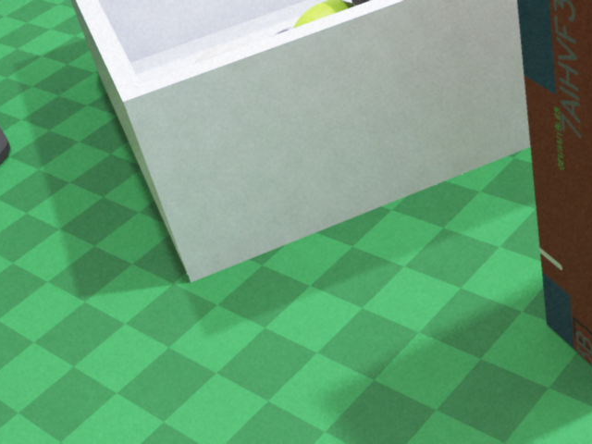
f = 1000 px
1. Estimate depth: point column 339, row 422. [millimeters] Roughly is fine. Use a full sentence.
Point column 339, row 422 has a depth from the camera of 462 mm.
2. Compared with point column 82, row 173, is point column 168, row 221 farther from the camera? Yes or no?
no
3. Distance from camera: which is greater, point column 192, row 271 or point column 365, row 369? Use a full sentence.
Seen from the camera, of point column 192, row 271 and point column 365, row 369 the further one is point column 192, row 271.
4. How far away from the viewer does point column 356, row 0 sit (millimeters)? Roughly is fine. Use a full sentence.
In camera coordinates, point column 356, row 0 has a depth of 621 mm.
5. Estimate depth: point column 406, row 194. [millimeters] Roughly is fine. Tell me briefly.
Point column 406, row 194 sits 586 mm from the camera.
